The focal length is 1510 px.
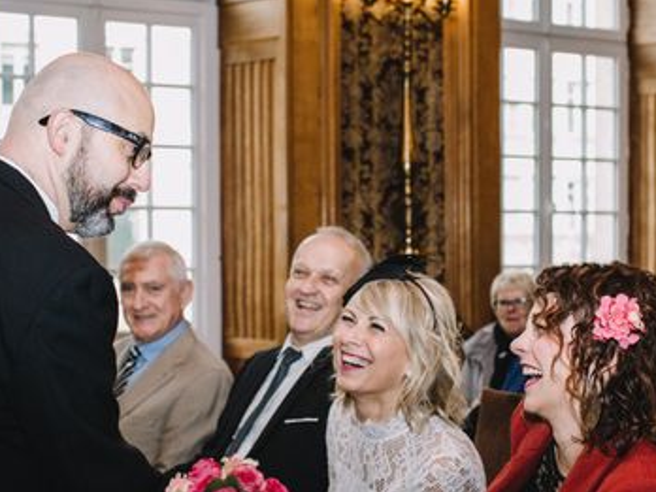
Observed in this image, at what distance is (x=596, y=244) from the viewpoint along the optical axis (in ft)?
32.9

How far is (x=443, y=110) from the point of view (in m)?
8.65

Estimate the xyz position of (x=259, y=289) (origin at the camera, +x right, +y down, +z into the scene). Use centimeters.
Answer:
(-37, 23, 806)

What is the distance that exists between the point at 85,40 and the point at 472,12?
2.24 meters

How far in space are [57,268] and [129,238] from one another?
5.55 metres

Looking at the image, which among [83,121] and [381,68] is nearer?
[83,121]

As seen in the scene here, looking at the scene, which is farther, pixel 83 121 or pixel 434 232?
pixel 434 232

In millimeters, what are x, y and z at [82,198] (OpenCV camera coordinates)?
(-428, -82, 2644)

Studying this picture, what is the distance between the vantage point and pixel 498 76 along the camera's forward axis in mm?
8807

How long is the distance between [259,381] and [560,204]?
5557mm

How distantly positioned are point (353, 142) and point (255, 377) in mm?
3887

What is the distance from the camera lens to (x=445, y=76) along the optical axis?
8.65 metres

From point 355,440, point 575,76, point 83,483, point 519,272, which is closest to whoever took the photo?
point 83,483

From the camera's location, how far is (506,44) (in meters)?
9.44

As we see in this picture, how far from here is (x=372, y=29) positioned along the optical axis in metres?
8.33

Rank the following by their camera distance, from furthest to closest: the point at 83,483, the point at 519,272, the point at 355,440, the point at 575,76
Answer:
the point at 575,76
the point at 519,272
the point at 355,440
the point at 83,483

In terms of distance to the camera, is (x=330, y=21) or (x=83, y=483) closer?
(x=83, y=483)

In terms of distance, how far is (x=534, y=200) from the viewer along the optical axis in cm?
961

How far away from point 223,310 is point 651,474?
584 cm

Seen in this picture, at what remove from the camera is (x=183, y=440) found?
4803 mm

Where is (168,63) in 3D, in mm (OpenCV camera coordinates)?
(-855, -980, 8194)

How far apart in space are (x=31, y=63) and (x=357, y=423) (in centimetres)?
467

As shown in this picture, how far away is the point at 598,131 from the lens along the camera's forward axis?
33.0 ft
